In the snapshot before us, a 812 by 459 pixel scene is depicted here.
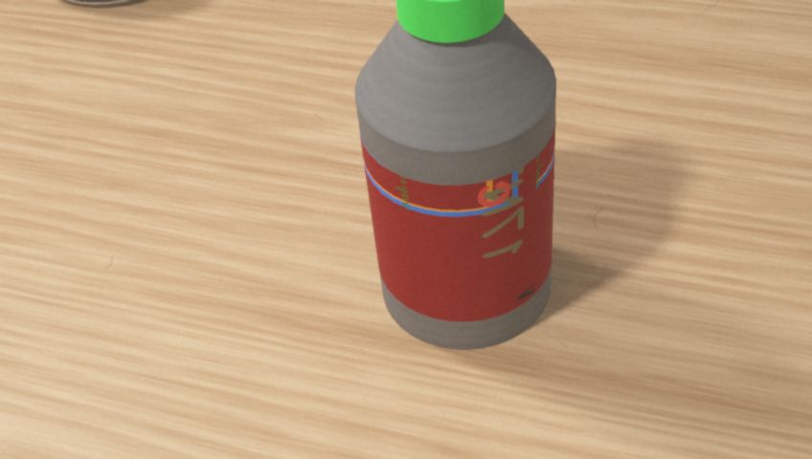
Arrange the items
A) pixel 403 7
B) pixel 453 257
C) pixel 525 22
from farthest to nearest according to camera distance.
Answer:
pixel 525 22 → pixel 453 257 → pixel 403 7

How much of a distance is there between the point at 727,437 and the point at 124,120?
27.7cm

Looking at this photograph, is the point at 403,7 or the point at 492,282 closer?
the point at 403,7

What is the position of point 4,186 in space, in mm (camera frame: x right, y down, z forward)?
(-162, -17, 442)

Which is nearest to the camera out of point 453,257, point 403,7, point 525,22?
point 403,7

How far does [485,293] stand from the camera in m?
0.347

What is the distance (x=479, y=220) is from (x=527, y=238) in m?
0.023

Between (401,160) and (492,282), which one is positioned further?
(492,282)

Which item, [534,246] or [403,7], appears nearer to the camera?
[403,7]

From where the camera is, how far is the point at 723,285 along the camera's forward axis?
37.8 cm

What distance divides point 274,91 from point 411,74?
0.592 ft

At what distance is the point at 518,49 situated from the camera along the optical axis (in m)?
0.307

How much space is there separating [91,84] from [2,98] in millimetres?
39

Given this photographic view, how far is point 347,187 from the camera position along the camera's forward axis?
426 millimetres

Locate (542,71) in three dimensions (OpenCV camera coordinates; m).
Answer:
(0.039, -0.046, 0.315)

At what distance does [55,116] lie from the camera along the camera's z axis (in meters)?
0.472

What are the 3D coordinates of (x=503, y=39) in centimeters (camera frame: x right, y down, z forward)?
(2.7, -5.2, 30.2)

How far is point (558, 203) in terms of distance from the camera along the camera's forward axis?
41.1 centimetres

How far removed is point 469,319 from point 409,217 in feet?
0.155

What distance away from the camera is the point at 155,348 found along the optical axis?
377 millimetres

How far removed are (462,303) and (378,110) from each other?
2.91 inches

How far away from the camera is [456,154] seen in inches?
11.94

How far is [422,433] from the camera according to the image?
345 millimetres
